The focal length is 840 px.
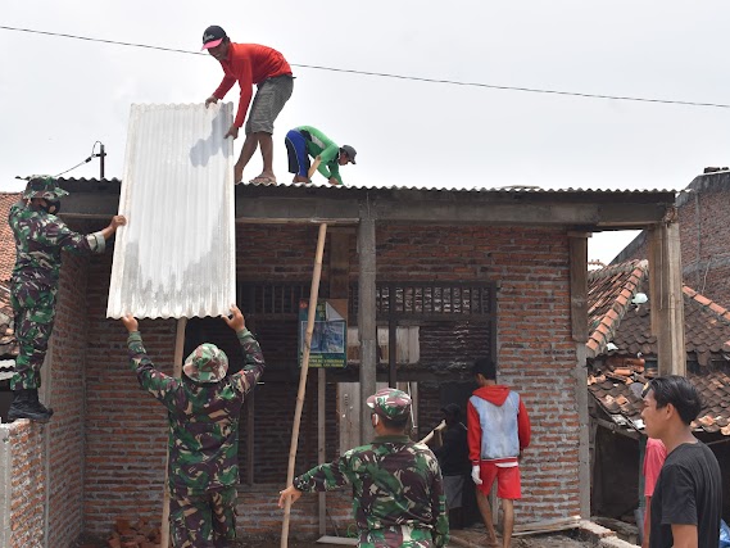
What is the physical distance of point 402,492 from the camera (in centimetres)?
413

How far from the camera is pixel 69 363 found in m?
7.53

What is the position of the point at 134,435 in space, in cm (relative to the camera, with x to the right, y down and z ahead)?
(-222, 156, 811)

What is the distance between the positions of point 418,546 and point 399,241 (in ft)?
15.5

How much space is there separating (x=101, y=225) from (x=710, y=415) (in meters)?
8.56

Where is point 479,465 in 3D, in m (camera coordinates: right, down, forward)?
(1.00, 1.67, 7.33)

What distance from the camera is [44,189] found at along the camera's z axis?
6244 millimetres

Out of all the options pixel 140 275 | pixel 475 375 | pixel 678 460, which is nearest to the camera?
pixel 678 460

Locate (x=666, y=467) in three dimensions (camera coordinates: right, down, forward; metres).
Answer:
(1.18, 0.76, 3.28)

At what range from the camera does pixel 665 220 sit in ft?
23.9

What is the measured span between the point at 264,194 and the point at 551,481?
4233mm

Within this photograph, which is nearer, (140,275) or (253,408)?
(140,275)

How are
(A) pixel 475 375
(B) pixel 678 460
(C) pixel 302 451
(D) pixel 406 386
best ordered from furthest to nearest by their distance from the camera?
(D) pixel 406 386, (C) pixel 302 451, (A) pixel 475 375, (B) pixel 678 460

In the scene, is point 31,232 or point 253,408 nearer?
point 31,232

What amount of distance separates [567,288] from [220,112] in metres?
3.96

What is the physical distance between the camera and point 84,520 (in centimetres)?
801

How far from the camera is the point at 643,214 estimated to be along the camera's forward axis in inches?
289

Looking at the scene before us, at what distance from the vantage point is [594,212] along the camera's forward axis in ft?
23.9

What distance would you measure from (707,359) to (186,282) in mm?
10150

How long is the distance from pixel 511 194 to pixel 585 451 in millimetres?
3130

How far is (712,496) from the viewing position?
3.26m

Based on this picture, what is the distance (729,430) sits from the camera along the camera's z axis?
1114 centimetres

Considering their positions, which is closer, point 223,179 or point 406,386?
point 223,179
